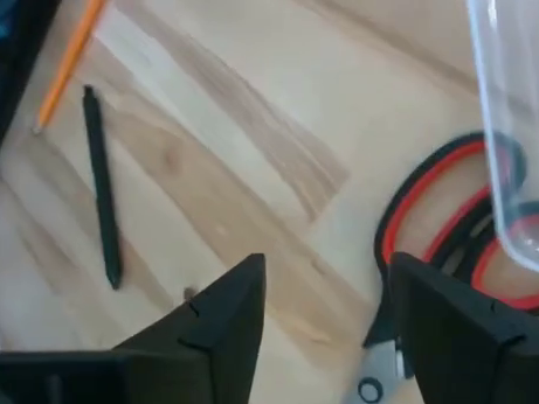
**How far should you strafe to line up with the scissors at pixel x=467, y=237?
1. left by 0.057 m
2. right by 0.057 m**
2

**Describe the move, relative to the hand, that would put the fingertips at the orange pencil at pixel x=69, y=69.
1. left by 0.187 m, then down by 0.054 m, then forward by 0.211 m
2. right by 0.187 m, then down by 0.054 m, then forward by 0.211 m
3. left by 0.187 m, then up by 0.054 m, then forward by 0.211 m
4. right by 0.187 m, then up by 0.054 m, then forward by 0.211 m**
3

**For the fingers to point straight at the black pen at pixel x=92, y=109, how much horizontal and vertical travel is needed?
1. right by 0.159 m, then up by 0.028 m
2. right by 0.159 m, then down by 0.028 m
3. left by 0.159 m, then up by 0.028 m
4. left by 0.159 m, then down by 0.028 m**
3

**tcp to the black pen at pixel x=92, y=109 along the approach axis, how far
1. 0.100 m
2. 0.183 m**
2

**After going 0.02 m forward, am I still short of the scissors at pixel x=467, y=237?
1. No
2. Yes**
2

